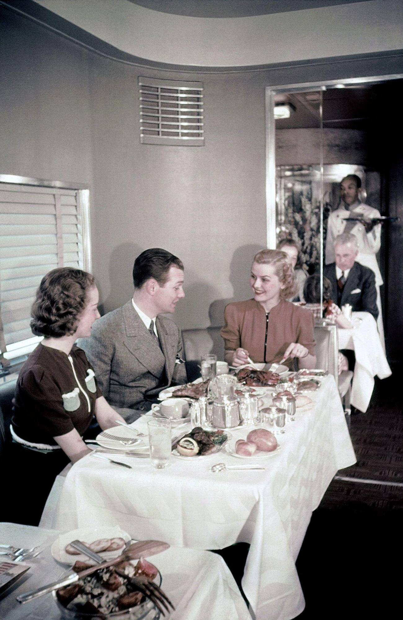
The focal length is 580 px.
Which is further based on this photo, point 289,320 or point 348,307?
point 348,307

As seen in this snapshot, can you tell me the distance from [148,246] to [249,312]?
4.01ft

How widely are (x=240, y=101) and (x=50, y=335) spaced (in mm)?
2554

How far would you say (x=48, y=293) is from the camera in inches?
82.7

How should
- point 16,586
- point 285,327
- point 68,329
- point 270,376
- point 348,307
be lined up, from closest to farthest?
point 16,586, point 68,329, point 270,376, point 285,327, point 348,307

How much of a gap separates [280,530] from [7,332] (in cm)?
186

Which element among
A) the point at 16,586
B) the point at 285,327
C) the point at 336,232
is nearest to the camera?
the point at 16,586

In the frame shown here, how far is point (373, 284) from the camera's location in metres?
5.27

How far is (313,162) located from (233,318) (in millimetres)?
1672

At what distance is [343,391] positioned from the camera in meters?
3.80

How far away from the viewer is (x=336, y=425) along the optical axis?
2789mm

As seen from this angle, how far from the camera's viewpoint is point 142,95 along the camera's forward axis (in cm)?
384

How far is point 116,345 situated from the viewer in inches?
104

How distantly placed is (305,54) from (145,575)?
349 centimetres

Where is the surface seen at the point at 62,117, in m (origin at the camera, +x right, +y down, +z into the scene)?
(-0.80, -1.11, 3.31)

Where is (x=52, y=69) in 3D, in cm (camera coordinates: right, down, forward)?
(-82, -133, 319)

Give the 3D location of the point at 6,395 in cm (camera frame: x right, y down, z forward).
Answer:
(-84, 37, 247)

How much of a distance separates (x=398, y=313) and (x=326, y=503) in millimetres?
3581

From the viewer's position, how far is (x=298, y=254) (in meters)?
4.18

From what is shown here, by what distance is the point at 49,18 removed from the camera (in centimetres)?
300

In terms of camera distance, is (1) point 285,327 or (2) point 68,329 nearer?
(2) point 68,329

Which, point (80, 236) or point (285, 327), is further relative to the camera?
point (80, 236)

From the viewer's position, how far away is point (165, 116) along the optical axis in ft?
12.6
